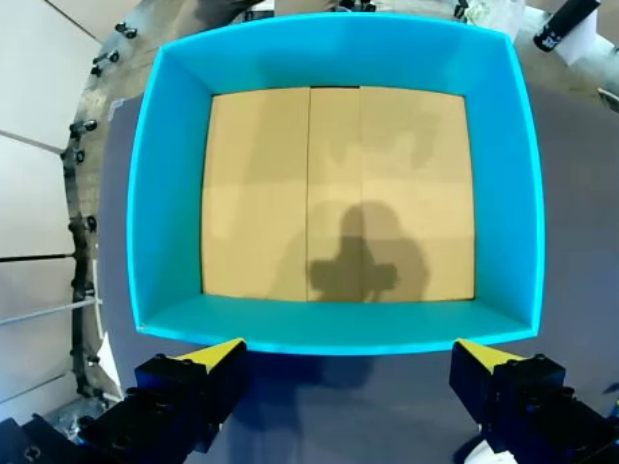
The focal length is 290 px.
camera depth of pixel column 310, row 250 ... 34.5 cm
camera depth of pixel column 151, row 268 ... 25.8 cm
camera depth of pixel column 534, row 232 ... 18.4 cm
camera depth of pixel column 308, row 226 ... 34.6 cm
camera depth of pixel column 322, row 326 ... 25.3 cm
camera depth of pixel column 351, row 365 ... 33.8 cm
